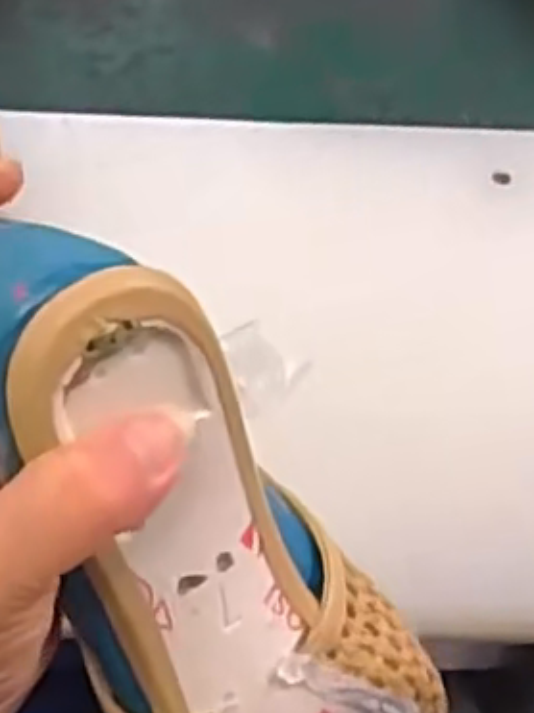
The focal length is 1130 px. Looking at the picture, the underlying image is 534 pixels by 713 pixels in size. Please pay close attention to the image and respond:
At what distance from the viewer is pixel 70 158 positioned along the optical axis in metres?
0.51

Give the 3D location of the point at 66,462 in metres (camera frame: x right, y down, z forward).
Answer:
(-0.041, 0.022, 0.230)

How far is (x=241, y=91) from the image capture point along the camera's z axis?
0.60 metres

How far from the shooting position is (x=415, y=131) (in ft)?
1.75

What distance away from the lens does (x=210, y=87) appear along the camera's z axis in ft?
1.97

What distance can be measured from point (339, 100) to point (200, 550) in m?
0.40

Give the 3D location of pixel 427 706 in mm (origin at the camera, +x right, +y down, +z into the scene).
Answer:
(46, 101, 324)

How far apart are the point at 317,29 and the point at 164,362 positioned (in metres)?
0.42

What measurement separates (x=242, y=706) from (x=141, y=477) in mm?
78

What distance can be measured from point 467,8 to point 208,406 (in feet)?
1.49

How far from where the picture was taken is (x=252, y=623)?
0.28 meters

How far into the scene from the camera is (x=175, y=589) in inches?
10.57

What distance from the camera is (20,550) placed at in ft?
0.75

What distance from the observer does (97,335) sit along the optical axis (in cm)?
23.3

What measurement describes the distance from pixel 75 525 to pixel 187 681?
0.219ft

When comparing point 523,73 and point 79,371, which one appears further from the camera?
point 523,73

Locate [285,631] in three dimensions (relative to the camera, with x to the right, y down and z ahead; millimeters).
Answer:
(5, 70, 285)

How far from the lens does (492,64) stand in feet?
2.07
